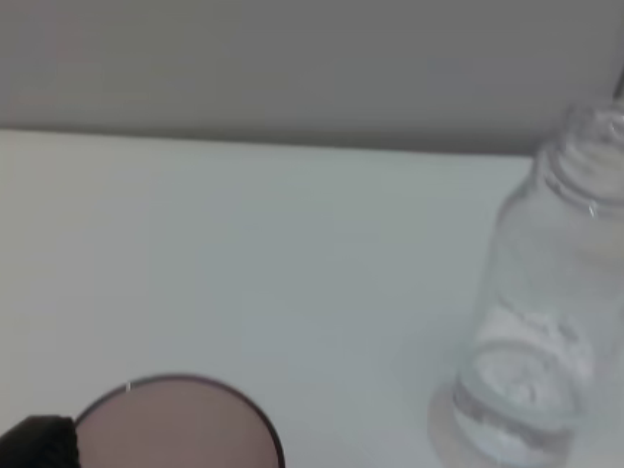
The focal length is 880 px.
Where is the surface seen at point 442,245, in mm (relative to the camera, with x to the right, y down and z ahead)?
(80, 7, 534)

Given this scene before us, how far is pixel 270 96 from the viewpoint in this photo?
554 mm

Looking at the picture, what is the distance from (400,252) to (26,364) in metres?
0.219

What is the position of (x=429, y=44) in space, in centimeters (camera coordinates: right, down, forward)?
(7.1, -11.5, 53.0)

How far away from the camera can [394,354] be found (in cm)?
46.2

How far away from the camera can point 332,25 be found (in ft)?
1.708

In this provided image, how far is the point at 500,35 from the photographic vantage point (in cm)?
52.9

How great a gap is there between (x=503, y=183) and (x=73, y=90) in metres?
0.283

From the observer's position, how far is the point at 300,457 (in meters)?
0.403

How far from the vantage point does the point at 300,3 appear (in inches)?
20.07

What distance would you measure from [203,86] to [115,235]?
0.112m

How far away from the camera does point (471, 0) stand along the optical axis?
1.677 ft

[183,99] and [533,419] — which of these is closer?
[533,419]

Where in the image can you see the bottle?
[563,293]

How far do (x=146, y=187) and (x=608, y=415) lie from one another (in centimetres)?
29.3

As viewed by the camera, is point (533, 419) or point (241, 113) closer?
point (533, 419)

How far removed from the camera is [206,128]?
569mm
